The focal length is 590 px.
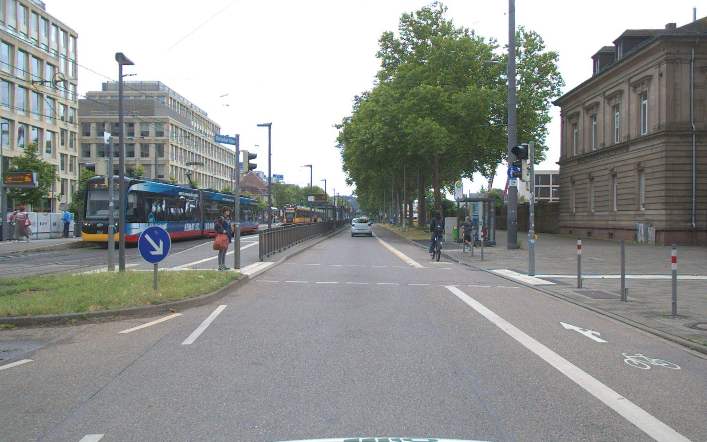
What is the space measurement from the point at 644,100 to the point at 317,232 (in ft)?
70.9

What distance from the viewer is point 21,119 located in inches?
2479

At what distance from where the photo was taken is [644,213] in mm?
31500

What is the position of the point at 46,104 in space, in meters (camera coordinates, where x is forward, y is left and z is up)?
(67.90, 35.71, 12.33)

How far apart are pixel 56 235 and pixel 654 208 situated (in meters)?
33.5

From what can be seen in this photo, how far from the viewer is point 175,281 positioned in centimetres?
1146

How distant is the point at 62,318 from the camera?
804 cm

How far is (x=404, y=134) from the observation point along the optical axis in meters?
46.6

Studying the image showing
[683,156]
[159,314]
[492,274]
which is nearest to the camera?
[159,314]

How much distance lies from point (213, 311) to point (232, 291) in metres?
2.32

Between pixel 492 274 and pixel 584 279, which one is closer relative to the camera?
pixel 584 279

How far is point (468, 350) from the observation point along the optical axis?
6.96 m

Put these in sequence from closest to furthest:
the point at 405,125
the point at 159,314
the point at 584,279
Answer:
the point at 159,314, the point at 584,279, the point at 405,125

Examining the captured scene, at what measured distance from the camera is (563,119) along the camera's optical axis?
44.6 metres

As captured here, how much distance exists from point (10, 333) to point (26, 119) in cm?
6533

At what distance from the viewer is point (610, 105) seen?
36115 mm

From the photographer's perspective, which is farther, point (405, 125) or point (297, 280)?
point (405, 125)

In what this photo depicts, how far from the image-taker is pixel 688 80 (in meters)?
29.2

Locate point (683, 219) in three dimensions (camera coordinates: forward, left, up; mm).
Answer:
(29257, -15948, -95)

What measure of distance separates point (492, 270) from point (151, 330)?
40.0 feet

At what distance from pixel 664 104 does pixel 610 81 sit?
6.94 meters

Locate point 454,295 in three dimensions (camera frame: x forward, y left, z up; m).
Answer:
(11.84, -1.90, -1.48)

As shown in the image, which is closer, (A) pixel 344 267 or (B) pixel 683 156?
(A) pixel 344 267
